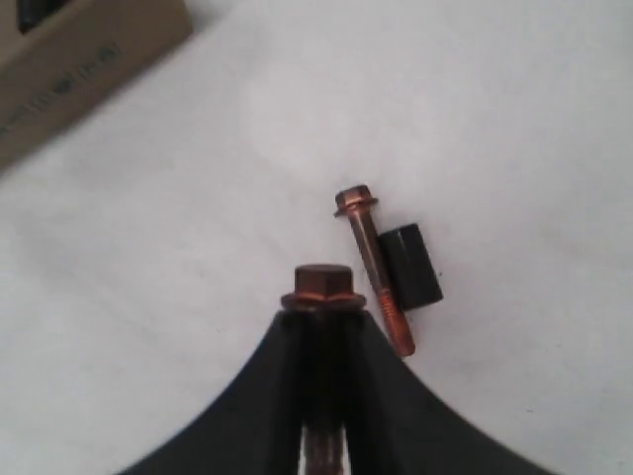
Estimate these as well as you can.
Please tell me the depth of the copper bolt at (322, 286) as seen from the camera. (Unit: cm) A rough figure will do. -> 11 cm
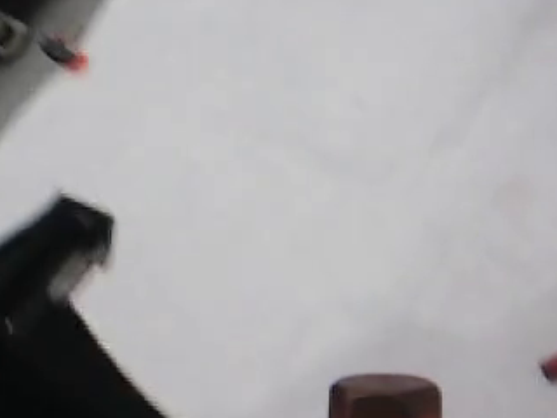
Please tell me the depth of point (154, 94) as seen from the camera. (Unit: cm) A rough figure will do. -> 67 cm
